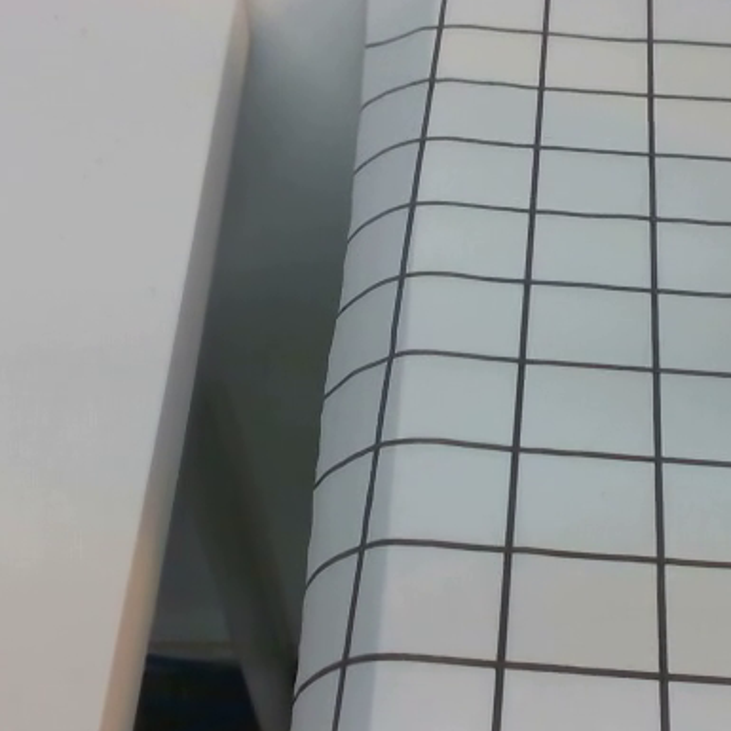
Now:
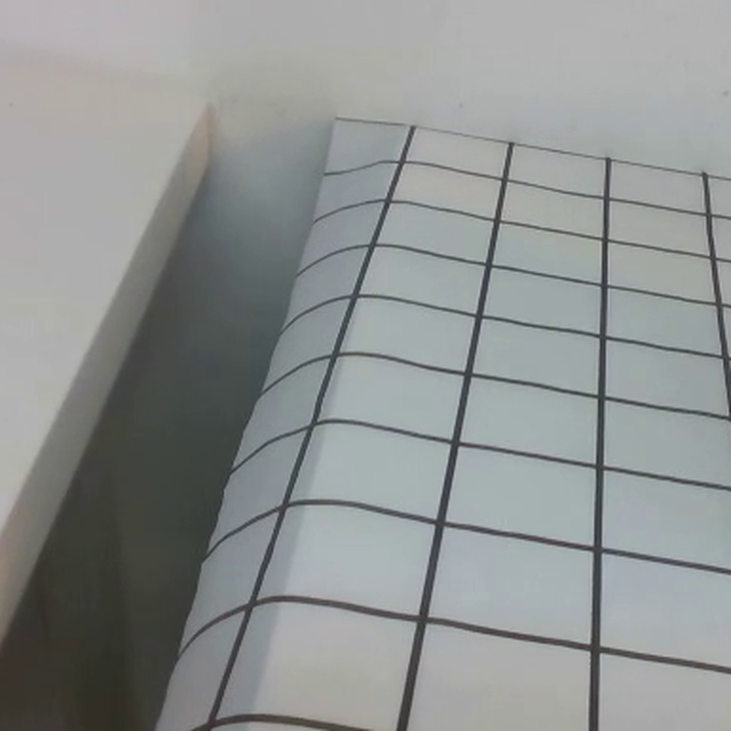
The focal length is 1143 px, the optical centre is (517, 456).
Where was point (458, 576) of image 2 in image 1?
[536, 502]
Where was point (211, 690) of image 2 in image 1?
[341, 628]
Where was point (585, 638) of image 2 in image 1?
[651, 552]
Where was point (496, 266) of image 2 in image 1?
[544, 147]
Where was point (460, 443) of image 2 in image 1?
[526, 361]
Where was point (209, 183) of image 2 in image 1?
[254, 58]
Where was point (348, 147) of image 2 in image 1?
[385, 9]
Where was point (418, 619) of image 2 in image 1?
[505, 550]
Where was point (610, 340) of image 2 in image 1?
[660, 222]
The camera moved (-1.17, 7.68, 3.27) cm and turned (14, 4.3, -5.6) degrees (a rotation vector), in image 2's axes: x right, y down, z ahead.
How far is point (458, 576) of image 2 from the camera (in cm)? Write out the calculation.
Same point in image 1: (536, 502)
Lens distortion: small
With the camera's turn undone = (536, 502) rotated by (-14, -4.3, 5.6) degrees = (430, 788)
Parallax in y = 788 − 576 = 212 px
Pixels from centre = 788 − 456 = 332 px
Depth = (focal length × move down − pixels from centre × move ahead) ÷ parallax = (1143 × 7.68 − 332 × 3.27) ÷ 212 = (8778.24 − 1085.64) ÷ 212 = 7692.6 ÷ 212 = 36.3 cm
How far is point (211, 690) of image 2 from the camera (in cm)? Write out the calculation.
Same point in image 1: (341, 628)
Lens distortion: small
With the camera's turn undone = (341, 628) rotated by (-14, -4.3, 5.6) degrees = (204, 911)
Parallax in y = 911 − 690 = 221 px
Pixels from centre = 911 − 456 = 455 px
Depth = (focal length × move down − pixels from centre × move ahead) ÷ parallax = (1143 × 7.68 − 455 × 3.27) ÷ 221 = (8778.24 − 1487.85) ÷ 221 = 7290.39 ÷ 221 = 33.0 cm
